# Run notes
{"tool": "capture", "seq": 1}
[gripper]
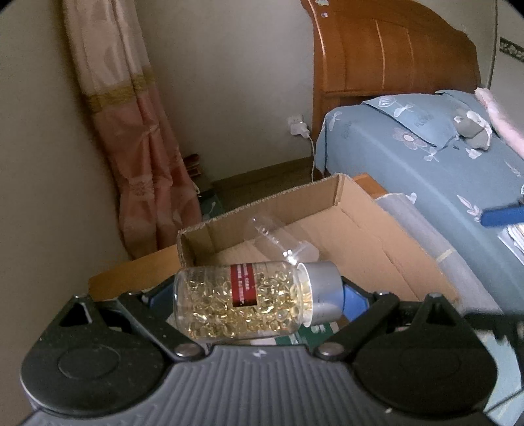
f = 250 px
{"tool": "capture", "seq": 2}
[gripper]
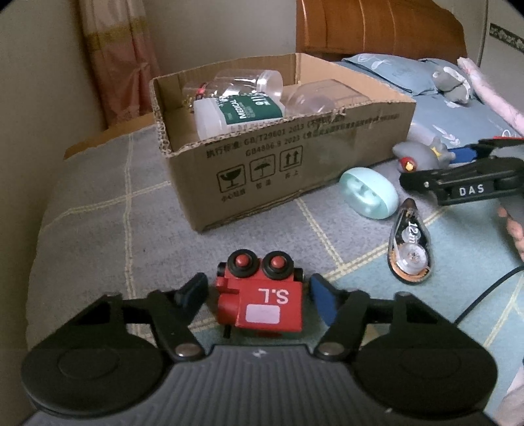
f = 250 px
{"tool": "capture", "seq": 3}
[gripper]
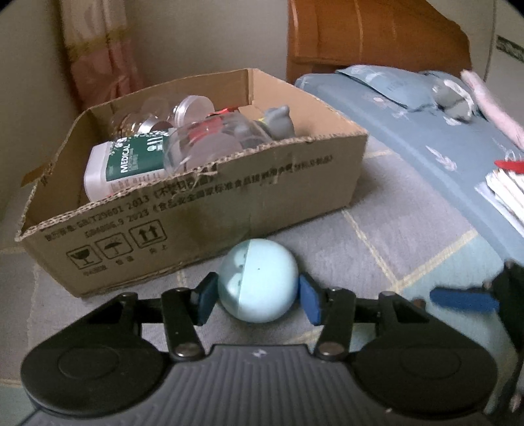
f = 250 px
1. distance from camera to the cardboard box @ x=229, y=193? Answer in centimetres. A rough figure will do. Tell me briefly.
Maybe 14 centimeters.
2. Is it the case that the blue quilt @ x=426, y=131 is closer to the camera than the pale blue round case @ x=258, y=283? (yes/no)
No
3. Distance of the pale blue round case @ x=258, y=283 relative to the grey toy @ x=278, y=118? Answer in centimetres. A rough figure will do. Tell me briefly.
About 14 centimeters.
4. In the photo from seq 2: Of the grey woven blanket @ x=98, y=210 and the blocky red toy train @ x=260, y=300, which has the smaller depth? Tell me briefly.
the blocky red toy train
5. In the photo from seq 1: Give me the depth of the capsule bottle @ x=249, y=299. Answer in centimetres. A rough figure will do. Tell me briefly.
Close to 12 centimeters.
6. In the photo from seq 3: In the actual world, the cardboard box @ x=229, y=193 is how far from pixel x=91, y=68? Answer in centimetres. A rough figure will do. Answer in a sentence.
It comes to 79 centimeters.
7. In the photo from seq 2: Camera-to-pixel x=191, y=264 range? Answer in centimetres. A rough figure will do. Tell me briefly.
17 centimeters, roughly.
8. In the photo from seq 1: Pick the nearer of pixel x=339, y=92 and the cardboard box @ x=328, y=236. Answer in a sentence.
That would be the cardboard box @ x=328, y=236.
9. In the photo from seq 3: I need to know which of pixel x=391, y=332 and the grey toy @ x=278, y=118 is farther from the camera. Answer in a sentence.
The grey toy @ x=278, y=118 is farther.
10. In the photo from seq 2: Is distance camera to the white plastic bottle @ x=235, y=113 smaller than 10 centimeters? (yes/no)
No
